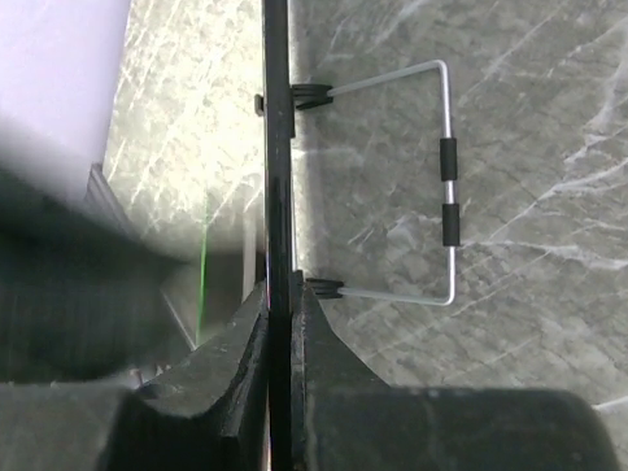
> How far off is the point at column 225, row 21 from whoever took this picture?
(A) 99.3 centimetres
(B) 49.4 centimetres
(B) 49.4 centimetres
> What's the distance from my viewpoint to the point at column 519, row 323?
(A) 29.1 centimetres
(B) 43.7 centimetres
(C) 19.5 centimetres
(D) 65.4 centimetres
(A) 29.1 centimetres
> At what distance from the camera does the point at column 576, row 382 appear?
(A) 27.0 centimetres
(B) 50.4 centimetres
(A) 27.0 centimetres
> What distance is the point at column 597, row 332 from the camera at?
(A) 18.2 centimetres
(B) 12.7 centimetres
(C) 26.0 centimetres
(D) 8.9 centimetres
(C) 26.0 centimetres
> Distance of the point at column 519, row 323 relative to the point at column 103, row 336?
(A) 52.3 centimetres
(B) 34.5 centimetres
(C) 15.0 centimetres
(D) 22.7 centimetres
(D) 22.7 centimetres
> Give the 3D distance separating the point at column 121, row 265 and the point at column 597, row 332.
(A) 23.1 centimetres
(B) 13.8 centimetres
(A) 23.1 centimetres
> Where along the depth axis is the point at column 418, row 260, counting from the camera?
(A) 34.2 centimetres
(B) 57.5 centimetres
(A) 34.2 centimetres
> Measure the point at column 225, row 21 to the point at column 418, row 260, straight line.
(A) 3.1 centimetres
(B) 14.5 centimetres
(C) 6.7 centimetres
(D) 31.4 centimetres
(D) 31.4 centimetres
